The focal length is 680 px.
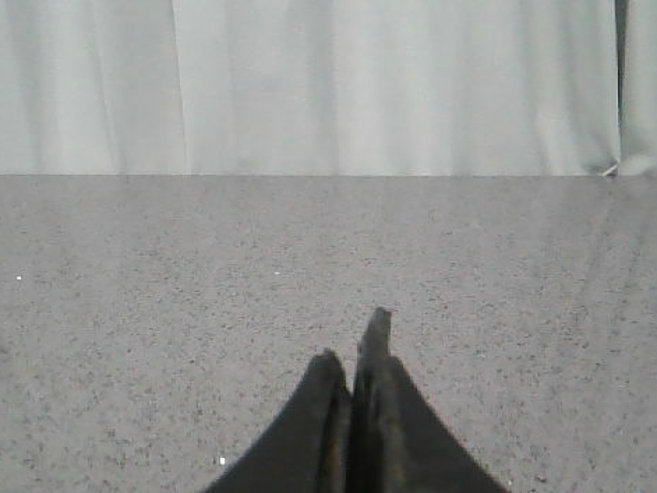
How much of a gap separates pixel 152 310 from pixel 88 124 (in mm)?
392

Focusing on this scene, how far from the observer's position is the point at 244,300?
552mm

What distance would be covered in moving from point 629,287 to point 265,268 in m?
0.309

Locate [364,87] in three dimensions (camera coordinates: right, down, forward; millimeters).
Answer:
(43, -189, 812)

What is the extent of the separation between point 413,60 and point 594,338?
1.408 feet

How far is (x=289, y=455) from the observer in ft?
0.275

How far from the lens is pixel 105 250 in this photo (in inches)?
25.65

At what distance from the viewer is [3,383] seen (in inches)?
18.02

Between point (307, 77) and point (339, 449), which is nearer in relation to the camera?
point (339, 449)

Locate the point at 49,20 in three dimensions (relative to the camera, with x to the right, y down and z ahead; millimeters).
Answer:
(-314, -255, 797)

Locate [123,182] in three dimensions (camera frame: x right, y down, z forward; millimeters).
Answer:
(-246, -77, 839)

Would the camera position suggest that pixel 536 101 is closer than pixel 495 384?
No

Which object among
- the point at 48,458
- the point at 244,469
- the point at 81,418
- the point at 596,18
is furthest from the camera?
the point at 596,18

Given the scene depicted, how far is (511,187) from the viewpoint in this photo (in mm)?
795

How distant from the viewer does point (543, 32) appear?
77.1 cm

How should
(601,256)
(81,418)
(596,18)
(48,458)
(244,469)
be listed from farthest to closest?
(596,18), (601,256), (81,418), (48,458), (244,469)

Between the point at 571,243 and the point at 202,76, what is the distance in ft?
1.482

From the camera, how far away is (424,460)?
0.083m

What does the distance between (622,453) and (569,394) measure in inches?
2.23

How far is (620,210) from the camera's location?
2.350 feet

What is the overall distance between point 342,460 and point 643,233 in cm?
64.2

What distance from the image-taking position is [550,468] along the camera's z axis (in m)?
0.366

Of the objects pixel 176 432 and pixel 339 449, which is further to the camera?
pixel 176 432
